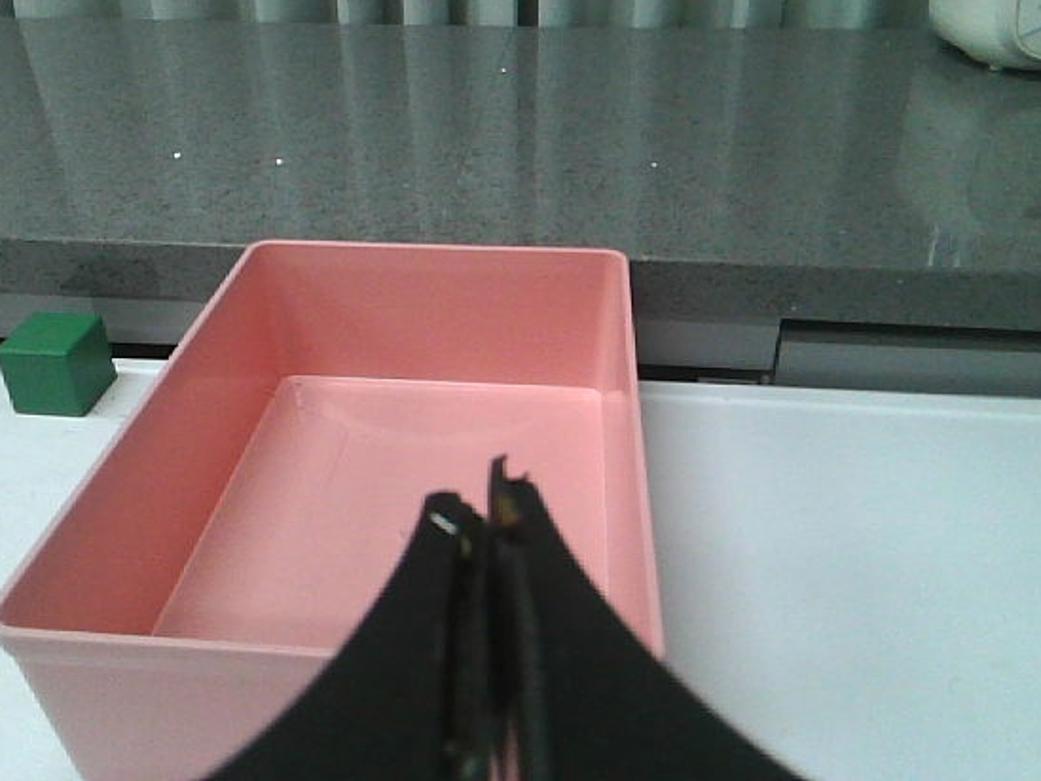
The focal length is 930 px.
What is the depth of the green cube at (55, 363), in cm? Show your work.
True span ~ 6.6 cm
Edge pixels: (55, 313), (55, 414)
Span in pixels = 414 - 313 = 101 px
Distance = focal length * true span / span in pixels = 930 * 6.6 / 101 = 60.8 cm
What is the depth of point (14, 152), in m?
0.762
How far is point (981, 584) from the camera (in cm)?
47.5
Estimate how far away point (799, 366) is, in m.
0.629
